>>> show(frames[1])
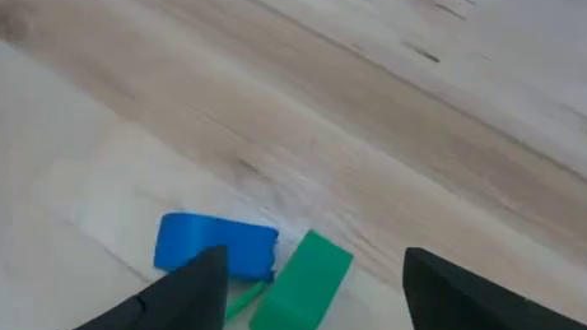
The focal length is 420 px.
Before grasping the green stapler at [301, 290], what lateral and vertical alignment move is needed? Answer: left: 0.4 centimetres, down: 1.5 centimetres
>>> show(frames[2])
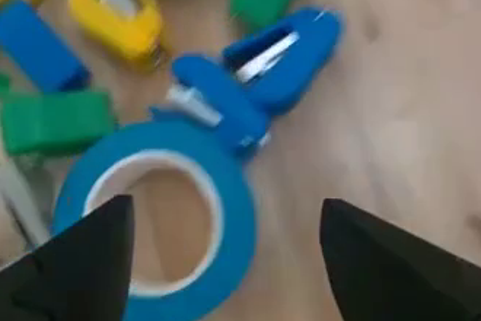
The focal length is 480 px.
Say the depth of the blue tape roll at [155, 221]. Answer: 16.5 centimetres
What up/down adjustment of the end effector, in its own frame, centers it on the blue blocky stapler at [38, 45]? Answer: up: 2.6 centimetres
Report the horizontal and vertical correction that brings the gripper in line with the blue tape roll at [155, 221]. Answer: left: 2.1 centimetres, down: 3.0 centimetres
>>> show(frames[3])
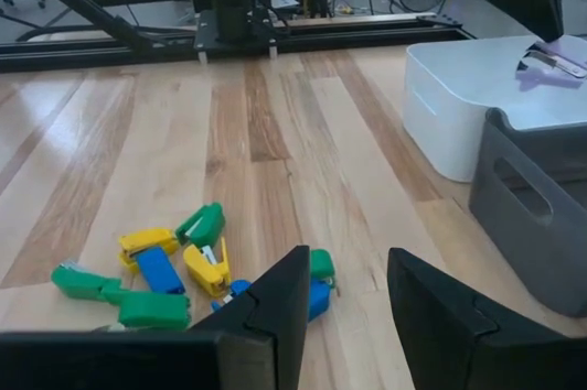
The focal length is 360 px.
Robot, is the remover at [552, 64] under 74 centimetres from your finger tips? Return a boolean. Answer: true
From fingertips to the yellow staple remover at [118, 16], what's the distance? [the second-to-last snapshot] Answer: 8.8 centimetres
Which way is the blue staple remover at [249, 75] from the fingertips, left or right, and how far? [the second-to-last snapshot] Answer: right: 1.1 centimetres
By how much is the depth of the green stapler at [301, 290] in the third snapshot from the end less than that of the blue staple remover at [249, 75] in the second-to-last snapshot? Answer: 3.2 centimetres
